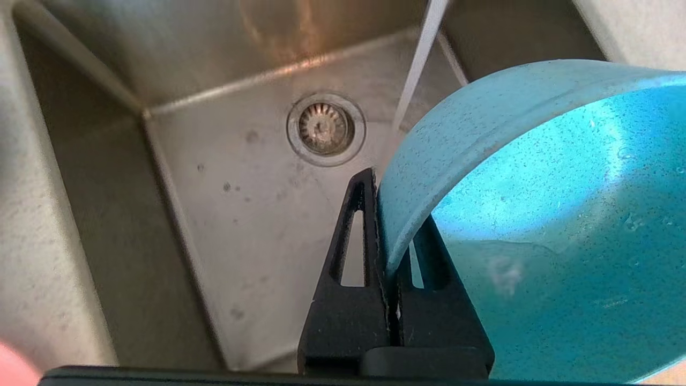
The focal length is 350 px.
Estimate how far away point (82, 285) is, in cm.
24.3
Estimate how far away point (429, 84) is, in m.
0.54
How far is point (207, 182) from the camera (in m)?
0.49
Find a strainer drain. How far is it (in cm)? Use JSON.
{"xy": [325, 117], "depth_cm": 52.3}
